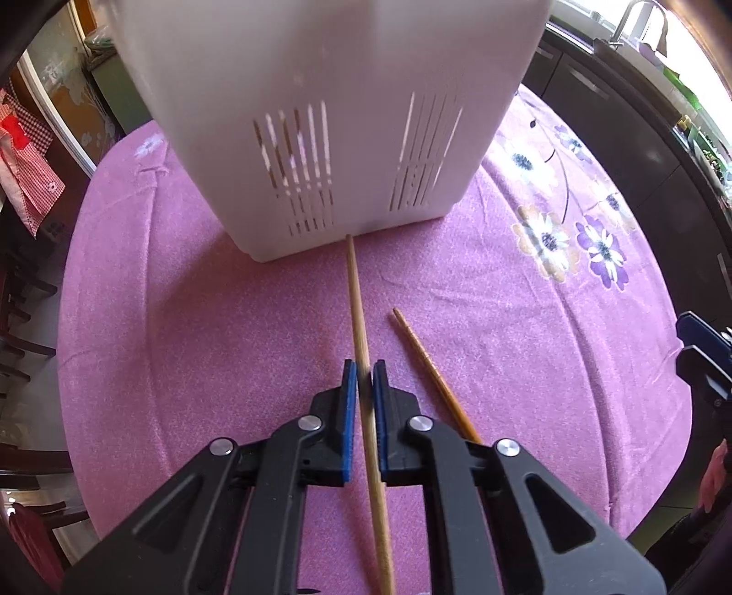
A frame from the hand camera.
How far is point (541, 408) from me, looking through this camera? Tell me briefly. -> 5.3 inches, roughly.
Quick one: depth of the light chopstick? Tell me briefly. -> That's 5.6 inches.
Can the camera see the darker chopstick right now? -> yes
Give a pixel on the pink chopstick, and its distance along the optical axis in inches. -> I can't see the pink chopstick here.
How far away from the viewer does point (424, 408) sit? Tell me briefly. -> Looks like 5.3 inches.
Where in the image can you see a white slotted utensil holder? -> (330, 115)
